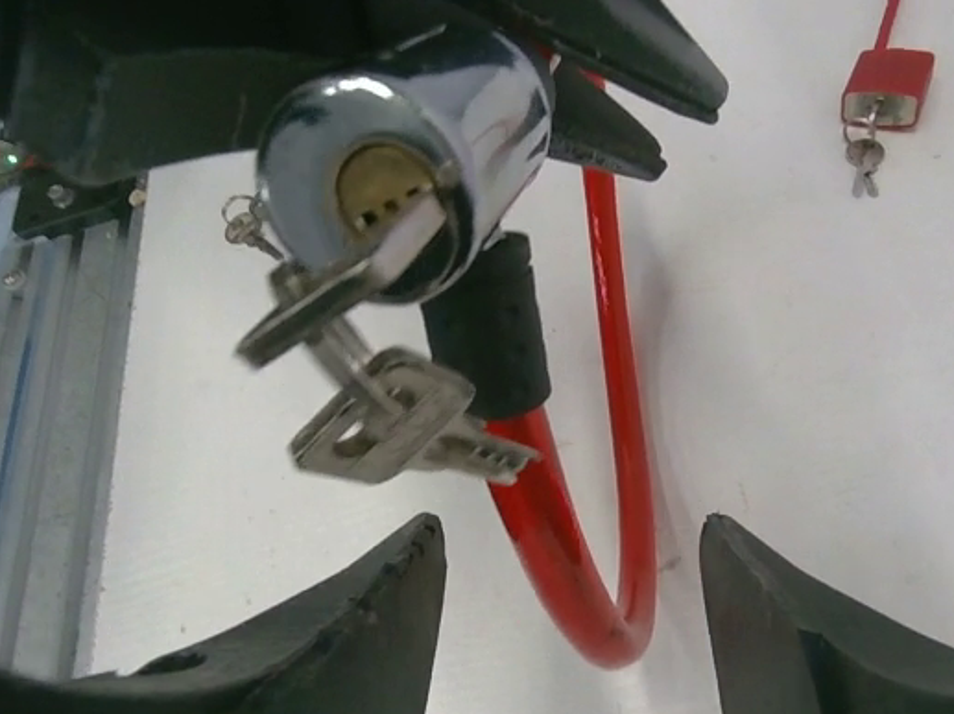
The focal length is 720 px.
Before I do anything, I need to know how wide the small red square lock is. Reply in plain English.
Looks like 3 cm.

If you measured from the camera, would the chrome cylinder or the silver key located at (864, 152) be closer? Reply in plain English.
The chrome cylinder, by the look of it.

